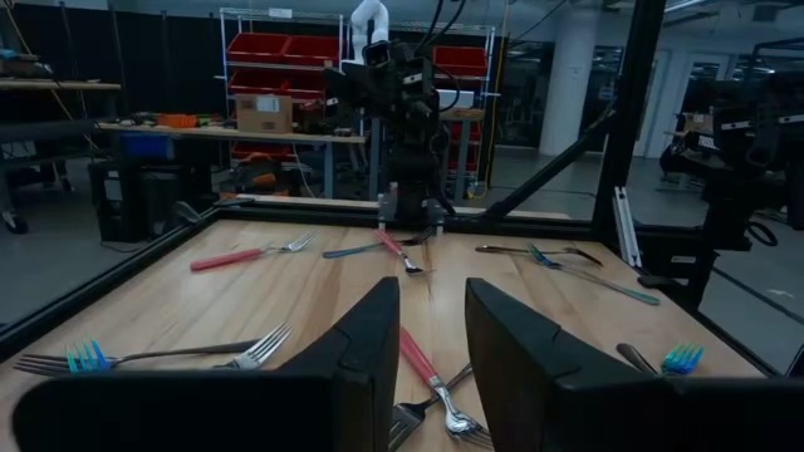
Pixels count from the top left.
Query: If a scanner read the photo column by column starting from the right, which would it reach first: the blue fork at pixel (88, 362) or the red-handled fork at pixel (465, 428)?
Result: The red-handled fork
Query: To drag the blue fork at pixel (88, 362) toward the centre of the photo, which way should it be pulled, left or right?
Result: Right
